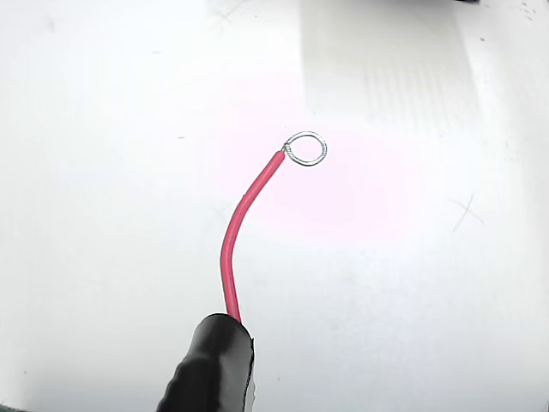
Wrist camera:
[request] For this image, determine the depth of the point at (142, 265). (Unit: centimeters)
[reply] 24.8 cm
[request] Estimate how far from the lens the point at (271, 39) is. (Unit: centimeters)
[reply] 30.2 cm
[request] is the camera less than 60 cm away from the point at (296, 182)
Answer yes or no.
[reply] yes
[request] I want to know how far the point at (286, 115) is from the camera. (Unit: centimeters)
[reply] 28.1 cm
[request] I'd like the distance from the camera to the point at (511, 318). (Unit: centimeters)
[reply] 23.9 cm
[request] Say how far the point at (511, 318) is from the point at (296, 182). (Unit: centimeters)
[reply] 11.5 cm
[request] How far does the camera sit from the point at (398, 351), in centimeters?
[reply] 23.4 cm
